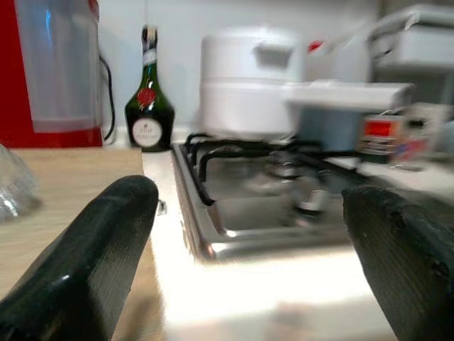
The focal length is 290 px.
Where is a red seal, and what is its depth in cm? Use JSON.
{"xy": [146, 95], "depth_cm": 56.0}
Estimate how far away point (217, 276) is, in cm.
18.7
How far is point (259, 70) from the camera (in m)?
0.450
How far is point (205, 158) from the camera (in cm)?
36.1
